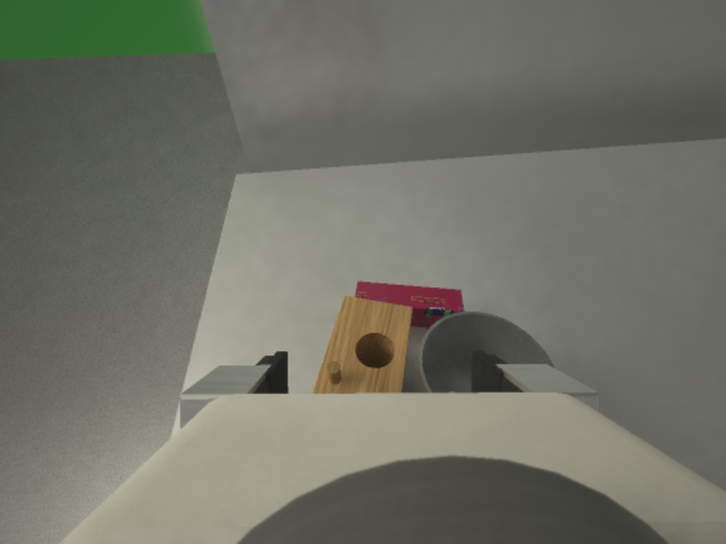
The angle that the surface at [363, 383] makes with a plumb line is 90 degrees.
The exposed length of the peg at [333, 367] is 1.7cm.
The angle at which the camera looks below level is 47 degrees.
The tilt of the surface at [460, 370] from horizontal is 0 degrees.
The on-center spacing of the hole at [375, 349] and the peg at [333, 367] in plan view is 3.4cm.
